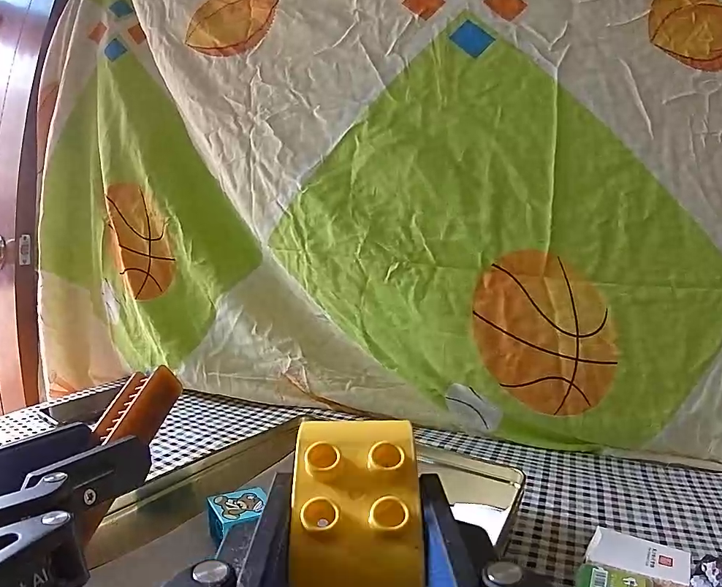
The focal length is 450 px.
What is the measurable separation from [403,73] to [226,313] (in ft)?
1.147

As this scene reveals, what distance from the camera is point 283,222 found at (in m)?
0.497

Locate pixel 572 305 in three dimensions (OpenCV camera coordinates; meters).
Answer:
(0.204, 0.005, 0.402)

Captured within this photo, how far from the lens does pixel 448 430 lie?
1.578 feet

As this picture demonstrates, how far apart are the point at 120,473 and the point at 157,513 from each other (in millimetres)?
143

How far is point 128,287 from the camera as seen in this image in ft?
1.829

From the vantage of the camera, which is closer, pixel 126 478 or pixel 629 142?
pixel 126 478

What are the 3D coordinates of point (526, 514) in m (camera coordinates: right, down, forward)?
(0.136, 0.173, 0.312)

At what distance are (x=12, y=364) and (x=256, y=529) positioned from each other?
2.731 ft

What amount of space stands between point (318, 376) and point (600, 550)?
0.366 metres

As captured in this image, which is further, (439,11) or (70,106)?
(70,106)

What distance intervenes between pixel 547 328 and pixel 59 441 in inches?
15.94

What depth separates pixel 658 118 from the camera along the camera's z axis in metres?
0.363

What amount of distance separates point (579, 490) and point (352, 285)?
12.11 inches

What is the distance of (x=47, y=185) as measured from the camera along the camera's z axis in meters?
0.581

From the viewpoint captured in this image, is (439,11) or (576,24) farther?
(439,11)

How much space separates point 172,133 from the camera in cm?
55.0

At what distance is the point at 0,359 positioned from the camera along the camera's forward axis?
65.2 centimetres

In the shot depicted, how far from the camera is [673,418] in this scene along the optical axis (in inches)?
14.62

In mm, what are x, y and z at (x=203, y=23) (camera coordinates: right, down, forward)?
(-207, -381, 509)

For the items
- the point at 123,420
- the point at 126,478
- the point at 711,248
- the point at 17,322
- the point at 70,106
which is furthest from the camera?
the point at 17,322

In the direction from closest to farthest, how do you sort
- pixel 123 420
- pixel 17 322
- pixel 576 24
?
pixel 123 420, pixel 576 24, pixel 17 322

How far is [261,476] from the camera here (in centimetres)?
32.6
